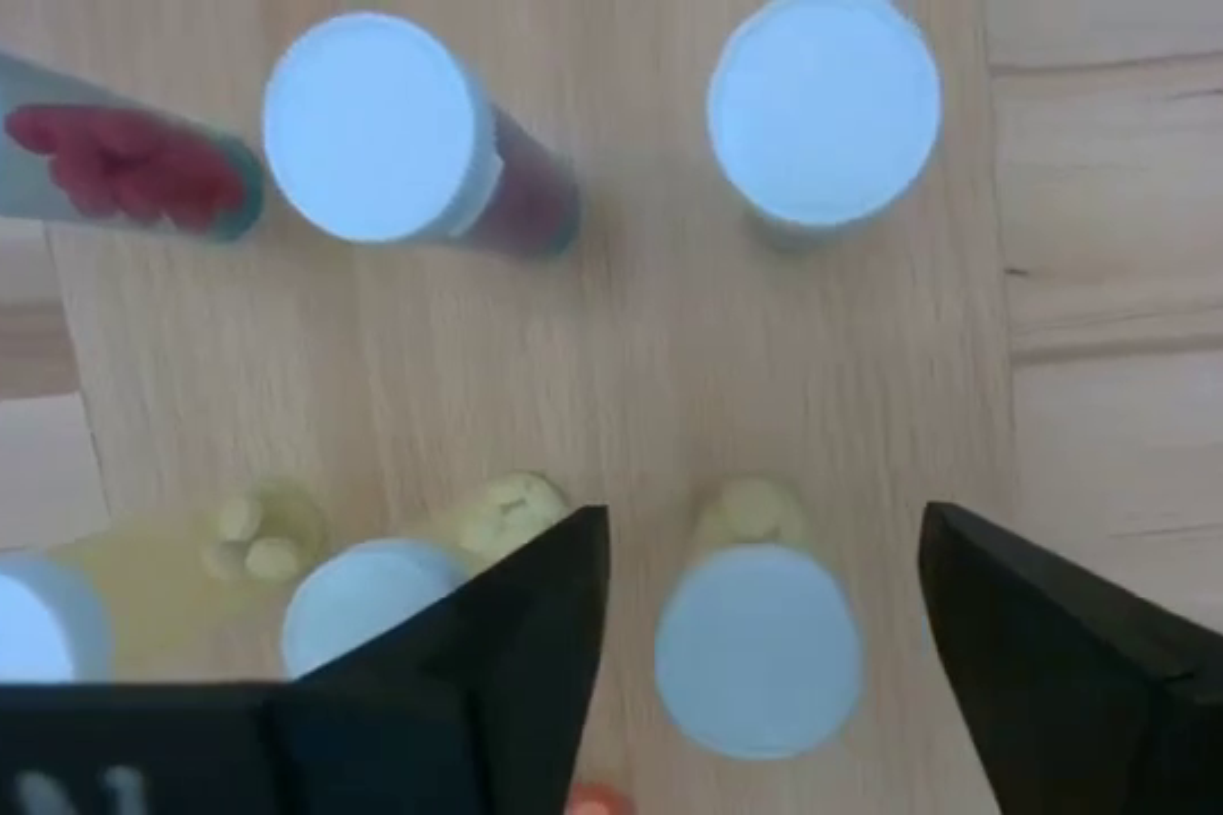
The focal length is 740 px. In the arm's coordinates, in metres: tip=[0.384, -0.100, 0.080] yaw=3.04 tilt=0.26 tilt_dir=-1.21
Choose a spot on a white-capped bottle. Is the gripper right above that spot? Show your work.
White-capped bottle: at (748, 646)
Going straight down, the gripper lands at: (768, 537)
Gap right in the picture ≈ -0.001 m
Gap up in the picture ≈ -0.007 m
Picture right, in the arm's axes = (cos(yaw), sin(yaw)) = (cos(3.04), sin(3.04)) = (-0.995, 0.101)
Picture up, in the arm's axes = (-sin(yaw), cos(yaw)) = (-0.101, -0.995)
Move = gap right · picture right + gap up · picture up = -0.001 · (-0.995, 0.101) + (-0.007) · (-0.101, -0.995) = (0.002, 0.007) m
Target = tip + move = (0.384, -0.100) + (0.002, 0.007) = (0.386, -0.093) m
Distance to move = √(0.002² + 0.007²) = 0.007 m
Lined up (within 0.02 m)? 0.007 < 0.02, so yes
